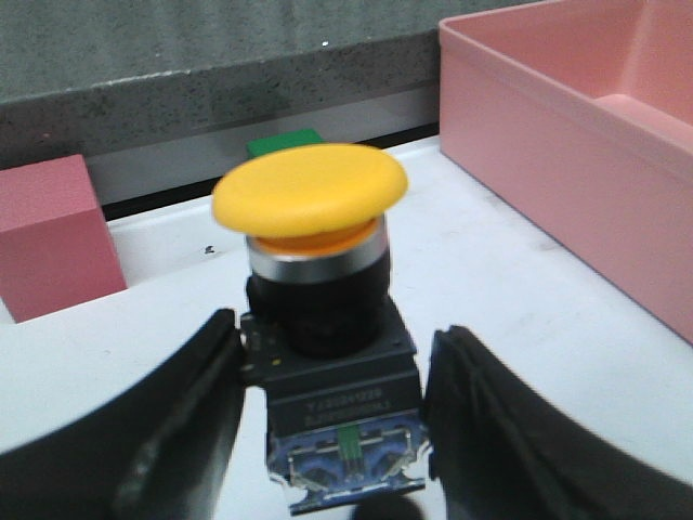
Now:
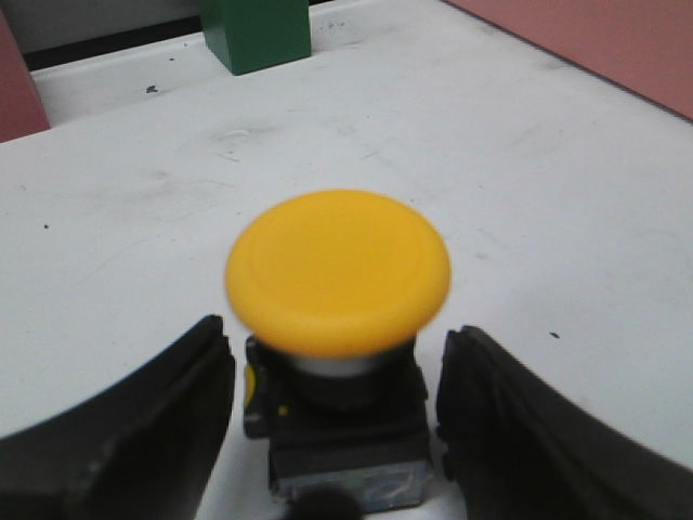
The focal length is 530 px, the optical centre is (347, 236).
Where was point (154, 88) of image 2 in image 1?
[211, 248]
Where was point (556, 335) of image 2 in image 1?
out of view
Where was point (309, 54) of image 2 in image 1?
hidden
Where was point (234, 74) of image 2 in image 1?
hidden
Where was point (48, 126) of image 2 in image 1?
[125, 286]
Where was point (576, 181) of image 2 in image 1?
[557, 377]
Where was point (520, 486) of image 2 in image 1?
on the gripper
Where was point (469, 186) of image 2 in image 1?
hidden
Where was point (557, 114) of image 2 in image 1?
[546, 301]
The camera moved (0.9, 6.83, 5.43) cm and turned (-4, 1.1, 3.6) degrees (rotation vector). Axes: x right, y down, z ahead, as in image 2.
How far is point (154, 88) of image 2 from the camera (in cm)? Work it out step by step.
Same point in image 1: (211, 248)
Lens distortion: small
Corrected for the turn = (211, 248) rotated by (4, -1.1, -3.6) degrees = (200, 220)
Shift in y = 220 - 88 = 132 px
Pixels from centre = 220 - 236 = -16 px
Depth = (focal length · move down - pixels from centre · move ahead) / shift = (530 · 6.83 - (-16) · 5.43) / 132 = (3619.9 - (-86.88)) / 132 = 3706.78 / 132 = 28.1 cm
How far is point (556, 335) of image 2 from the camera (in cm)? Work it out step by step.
Same point in image 1: out of view, so can't triangulate
Estimated depth ≈ 16.5 cm
